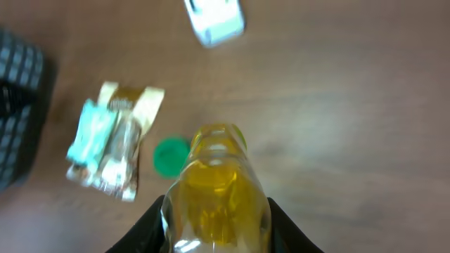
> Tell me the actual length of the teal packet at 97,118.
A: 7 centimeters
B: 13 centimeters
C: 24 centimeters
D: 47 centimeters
B
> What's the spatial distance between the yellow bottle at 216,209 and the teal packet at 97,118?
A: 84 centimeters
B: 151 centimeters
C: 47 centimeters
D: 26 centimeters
C
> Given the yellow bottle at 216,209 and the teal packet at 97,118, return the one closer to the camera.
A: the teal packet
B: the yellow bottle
B
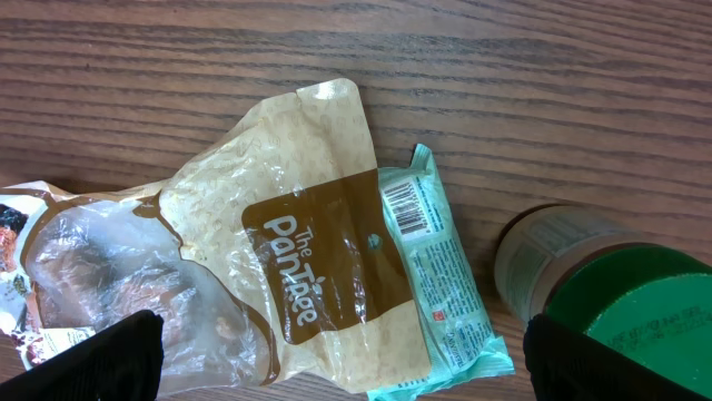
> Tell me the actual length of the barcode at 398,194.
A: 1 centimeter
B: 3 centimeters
B
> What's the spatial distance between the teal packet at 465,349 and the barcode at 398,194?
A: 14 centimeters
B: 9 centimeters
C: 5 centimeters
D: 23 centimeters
B
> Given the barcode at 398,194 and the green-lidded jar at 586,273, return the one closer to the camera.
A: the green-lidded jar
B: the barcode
A
